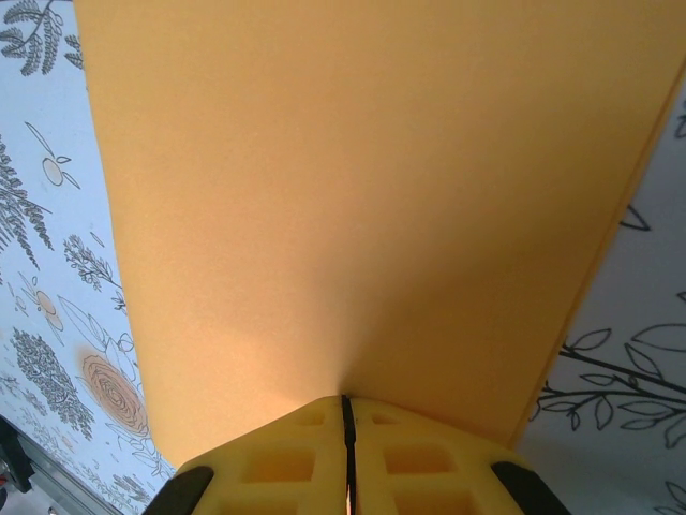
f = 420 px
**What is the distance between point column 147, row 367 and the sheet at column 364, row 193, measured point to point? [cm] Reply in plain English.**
The real-world distance between point column 147, row 367 and the sheet at column 364, row 193 is approximately 10.3 cm.

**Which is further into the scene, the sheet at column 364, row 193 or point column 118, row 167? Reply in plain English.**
From the camera's viewpoint, the farther of the sheet at column 364, row 193 and point column 118, row 167 is point column 118, row 167.

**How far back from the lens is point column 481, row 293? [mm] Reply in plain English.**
In camera coordinates, point column 481, row 293 has a depth of 64 mm.

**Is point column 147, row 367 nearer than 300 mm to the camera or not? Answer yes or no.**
yes

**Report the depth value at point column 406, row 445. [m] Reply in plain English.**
The range from the camera to point column 406, row 445 is 0.069 m.

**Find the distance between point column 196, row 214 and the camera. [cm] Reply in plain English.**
Point column 196, row 214 lies at roughly 8.8 cm from the camera.

